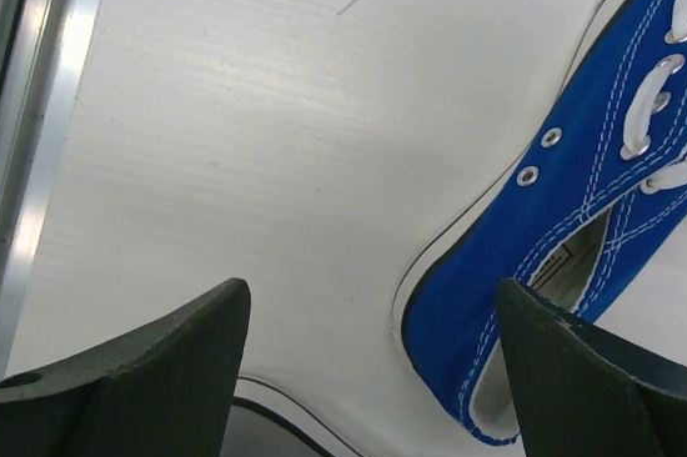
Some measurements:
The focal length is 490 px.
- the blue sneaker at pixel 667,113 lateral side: Right
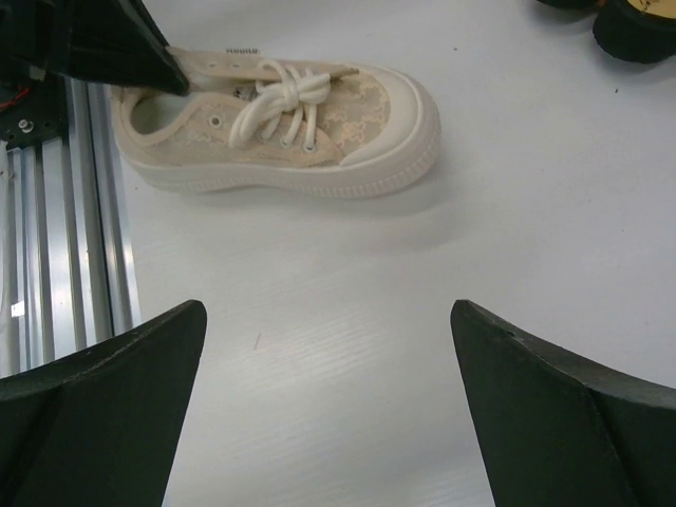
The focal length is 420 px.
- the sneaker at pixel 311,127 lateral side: Left
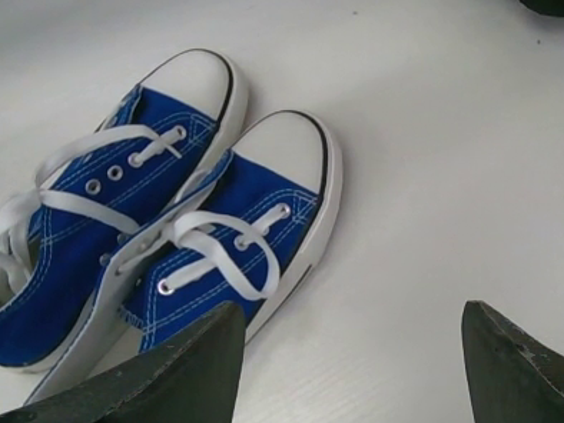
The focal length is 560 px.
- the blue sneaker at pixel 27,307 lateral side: Left
